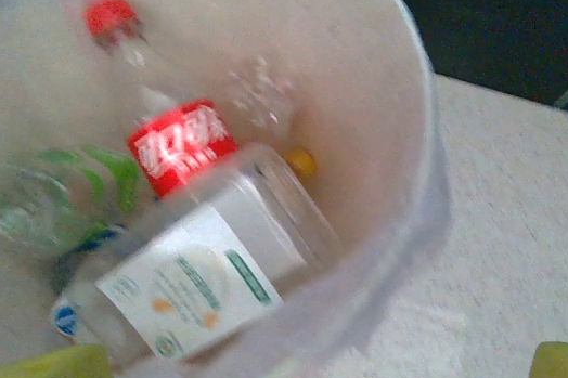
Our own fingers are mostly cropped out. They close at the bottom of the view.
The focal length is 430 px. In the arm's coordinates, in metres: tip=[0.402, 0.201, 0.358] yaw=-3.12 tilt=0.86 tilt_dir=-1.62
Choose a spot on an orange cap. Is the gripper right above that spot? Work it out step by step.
Orange cap: at (107, 13)
Where the gripper would land: (306, 370)
Gap right in the image ≈ -0.120 m
Gap up in the image ≈ 0.211 m
Image right, in the arm's axes = (cos(yaw), sin(yaw)) = (cos(-3.12), sin(-3.12)) = (-1.000, -0.022)
Image up, in the arm's axes = (-sin(yaw), cos(yaw)) = (0.022, -1.000)
Move = gap right × image right + gap up × image up = -0.120 × (-1.000, -0.022) + 0.211 × (0.022, -1.000) = (0.125, -0.208) m
Target = tip + move = (0.402, 0.201) + (0.125, -0.208) = (0.527, -0.007) m
Length of the move = √(0.125² + (-0.208)²) = 0.243 m
Lined up (within 0.02 m)? 0.243 ≥ 0.02, so no
